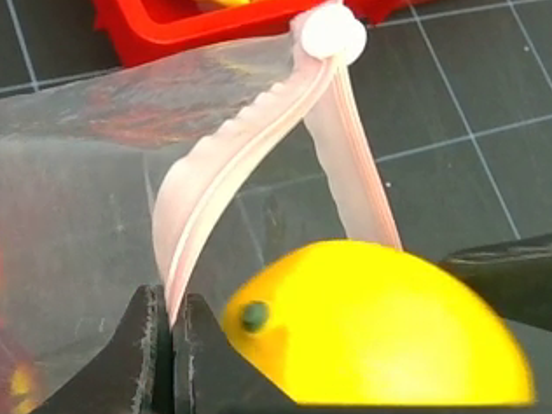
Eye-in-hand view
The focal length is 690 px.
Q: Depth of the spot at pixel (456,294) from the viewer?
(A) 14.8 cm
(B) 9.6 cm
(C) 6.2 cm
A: (A) 14.8 cm
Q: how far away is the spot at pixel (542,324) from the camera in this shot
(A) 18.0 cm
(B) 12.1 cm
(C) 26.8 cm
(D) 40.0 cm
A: (A) 18.0 cm
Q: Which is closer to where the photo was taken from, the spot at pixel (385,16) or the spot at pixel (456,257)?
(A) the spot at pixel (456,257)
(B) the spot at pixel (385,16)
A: (A) the spot at pixel (456,257)
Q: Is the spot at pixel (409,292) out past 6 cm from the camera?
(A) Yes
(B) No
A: (A) Yes
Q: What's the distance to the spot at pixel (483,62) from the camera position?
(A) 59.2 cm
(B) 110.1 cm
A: (A) 59.2 cm
